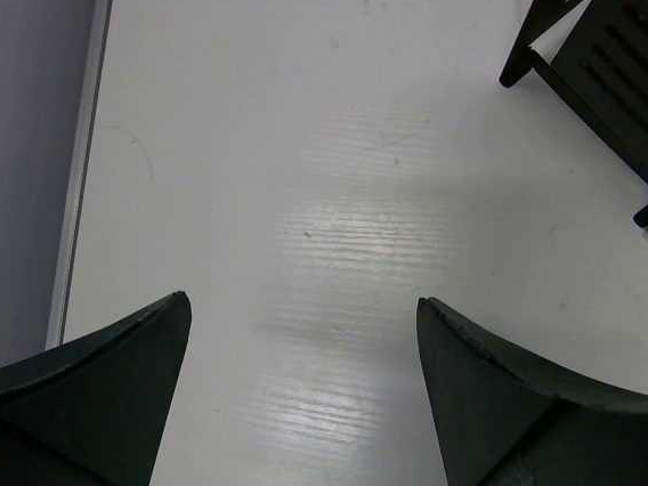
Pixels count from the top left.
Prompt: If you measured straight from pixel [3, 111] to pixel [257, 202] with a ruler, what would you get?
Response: Around 0.172 m

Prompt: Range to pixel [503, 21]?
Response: Around 0.252 m

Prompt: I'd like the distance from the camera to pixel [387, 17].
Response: Around 0.265 m

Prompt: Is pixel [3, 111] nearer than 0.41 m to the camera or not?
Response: Yes

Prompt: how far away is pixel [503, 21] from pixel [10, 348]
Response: Around 0.368 m

